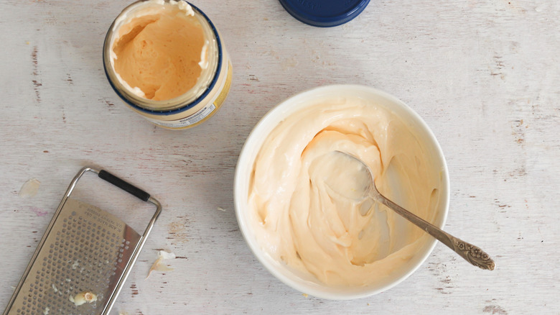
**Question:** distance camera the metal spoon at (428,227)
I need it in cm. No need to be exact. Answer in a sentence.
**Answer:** In camera coordinates, the metal spoon at (428,227) has a depth of 40 centimetres.

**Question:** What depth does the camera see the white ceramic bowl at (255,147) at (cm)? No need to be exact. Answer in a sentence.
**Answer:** The white ceramic bowl at (255,147) is at a depth of 43 centimetres.

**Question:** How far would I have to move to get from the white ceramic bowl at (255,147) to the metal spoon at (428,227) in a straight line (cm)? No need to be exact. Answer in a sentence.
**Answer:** The direct distance between the white ceramic bowl at (255,147) and the metal spoon at (428,227) works out to 14 centimetres.

